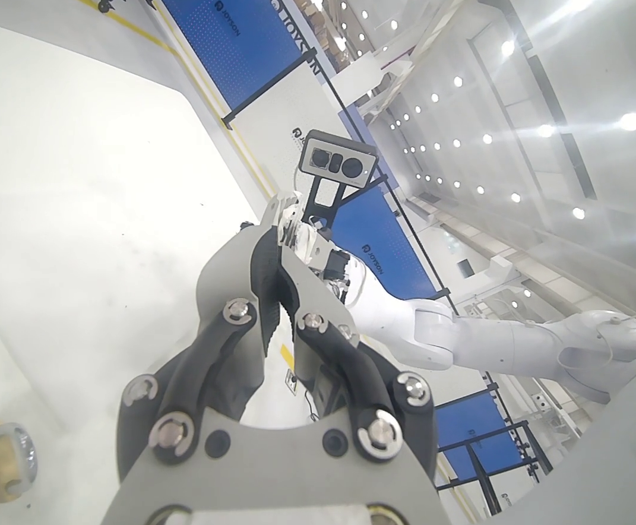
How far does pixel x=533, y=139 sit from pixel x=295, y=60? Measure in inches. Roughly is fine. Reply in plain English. The distance separating pixel x=295, y=60 and pixel x=533, y=139 is roughly 172in.
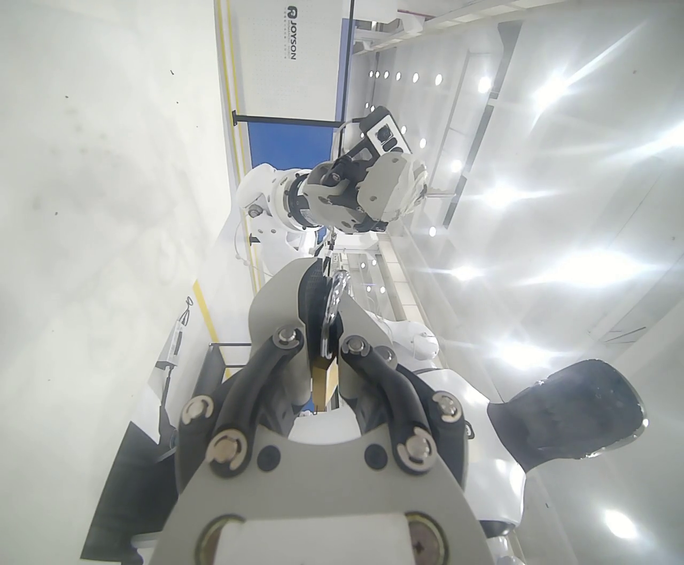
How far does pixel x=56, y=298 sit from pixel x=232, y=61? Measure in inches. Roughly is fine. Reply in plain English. The distance separating pixel x=232, y=61 and pixel x=56, y=298 is roughly 122in.
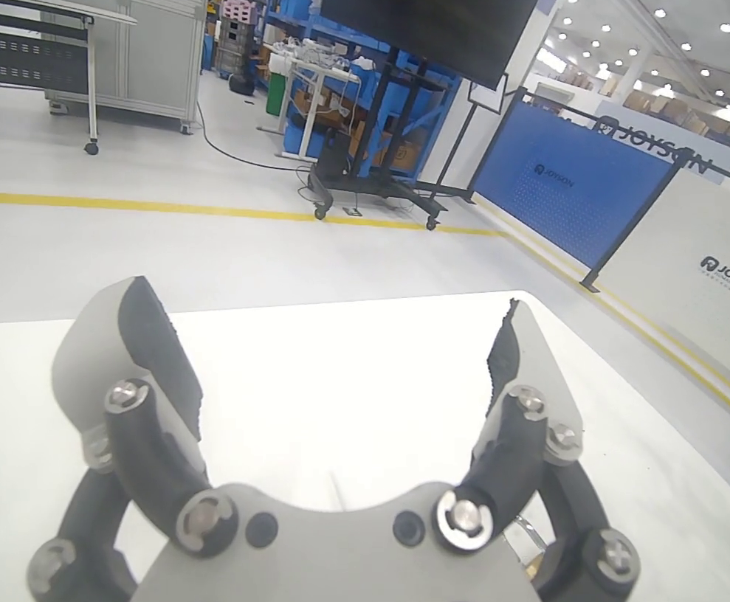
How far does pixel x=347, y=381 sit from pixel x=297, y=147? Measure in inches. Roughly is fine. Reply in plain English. The distance separating pixel x=297, y=147 and pixel x=347, y=381 is roughly 125in.
